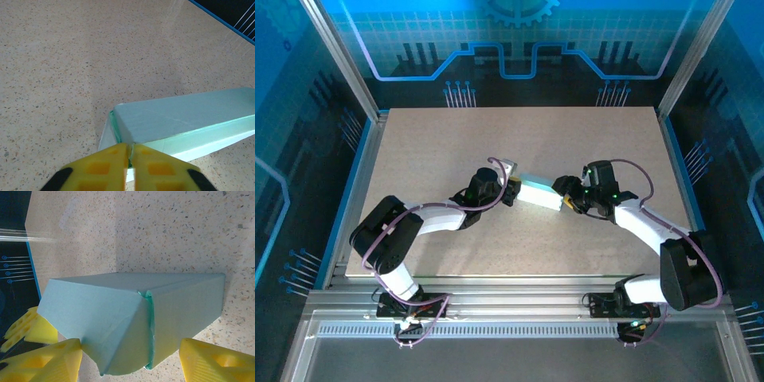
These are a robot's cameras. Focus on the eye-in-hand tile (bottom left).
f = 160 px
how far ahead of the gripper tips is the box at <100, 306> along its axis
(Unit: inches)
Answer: 0.4 in
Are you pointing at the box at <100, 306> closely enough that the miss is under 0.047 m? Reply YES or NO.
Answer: YES
